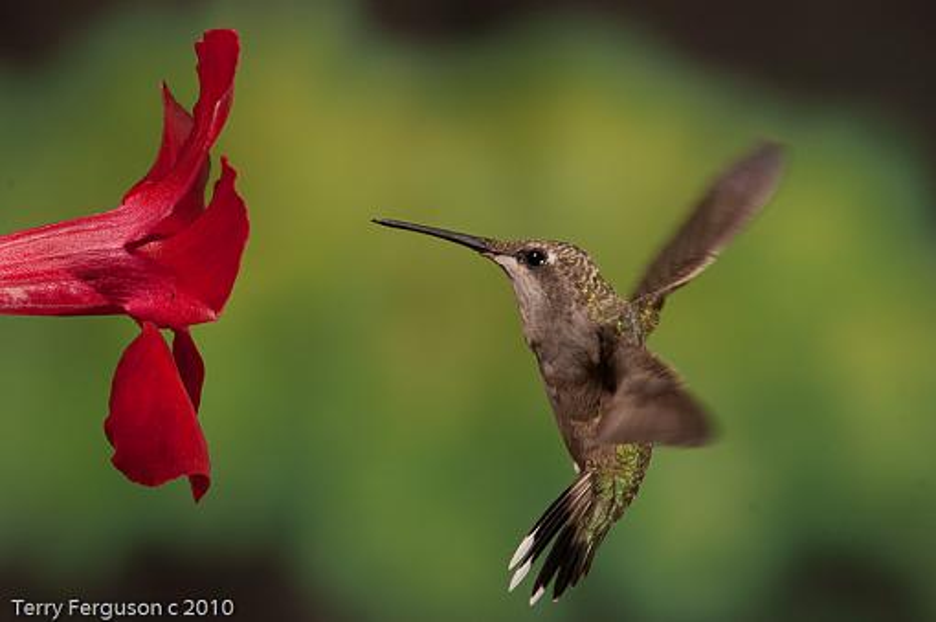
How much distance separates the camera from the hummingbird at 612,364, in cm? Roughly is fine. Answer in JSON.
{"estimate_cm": 29}
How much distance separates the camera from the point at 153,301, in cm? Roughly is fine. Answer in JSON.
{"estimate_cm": 28}
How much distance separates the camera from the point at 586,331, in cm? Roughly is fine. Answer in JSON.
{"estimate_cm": 29}
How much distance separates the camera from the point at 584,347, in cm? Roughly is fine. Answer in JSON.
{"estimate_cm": 29}
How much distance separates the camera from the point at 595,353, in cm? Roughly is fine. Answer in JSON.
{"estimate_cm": 29}
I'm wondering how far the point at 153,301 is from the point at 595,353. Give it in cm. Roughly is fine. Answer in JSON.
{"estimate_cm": 7}
